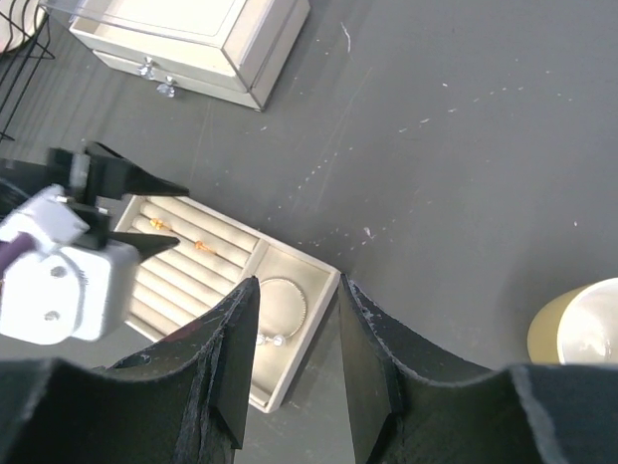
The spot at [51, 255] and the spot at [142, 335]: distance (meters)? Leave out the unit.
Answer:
0.260
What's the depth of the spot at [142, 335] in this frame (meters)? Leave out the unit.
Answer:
0.388
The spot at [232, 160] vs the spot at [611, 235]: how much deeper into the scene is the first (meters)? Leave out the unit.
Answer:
0.105
